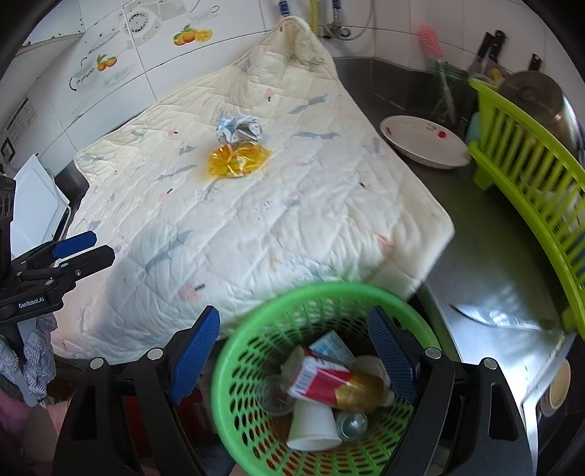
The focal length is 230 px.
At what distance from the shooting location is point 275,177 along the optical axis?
1.067 ft

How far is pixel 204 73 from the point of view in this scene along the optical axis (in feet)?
1.370

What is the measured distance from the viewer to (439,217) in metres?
0.223

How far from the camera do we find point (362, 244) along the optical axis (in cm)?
24.4

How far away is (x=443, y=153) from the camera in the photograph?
33.0 centimetres

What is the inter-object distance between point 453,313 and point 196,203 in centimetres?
37.4

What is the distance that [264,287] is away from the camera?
0.800 ft

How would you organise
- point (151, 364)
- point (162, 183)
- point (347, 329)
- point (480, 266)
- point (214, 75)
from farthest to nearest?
1. point (214, 75)
2. point (162, 183)
3. point (347, 329)
4. point (480, 266)
5. point (151, 364)

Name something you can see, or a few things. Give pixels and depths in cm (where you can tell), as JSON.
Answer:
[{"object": "green basket", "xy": [252, 352], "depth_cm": 27.1}, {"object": "white bowl", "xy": [424, 147], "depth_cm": 34.9}, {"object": "red can", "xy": [329, 383], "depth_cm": 23.9}, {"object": "lime dish rack", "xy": [530, 183]}, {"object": "knife", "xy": [486, 317]}, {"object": "white paper cup", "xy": [313, 427], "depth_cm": 22.6}]

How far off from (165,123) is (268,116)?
0.938 feet

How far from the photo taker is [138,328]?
9.53 inches

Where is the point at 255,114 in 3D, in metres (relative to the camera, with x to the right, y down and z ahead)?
(-0.083, -0.304, 0.439)

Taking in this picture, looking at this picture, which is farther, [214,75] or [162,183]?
[214,75]

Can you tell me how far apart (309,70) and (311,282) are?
0.469 meters

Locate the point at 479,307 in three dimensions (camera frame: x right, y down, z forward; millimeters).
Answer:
(216, 67, 185)

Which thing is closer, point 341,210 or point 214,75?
point 341,210

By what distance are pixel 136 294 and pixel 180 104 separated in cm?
48.0

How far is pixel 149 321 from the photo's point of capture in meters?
0.237
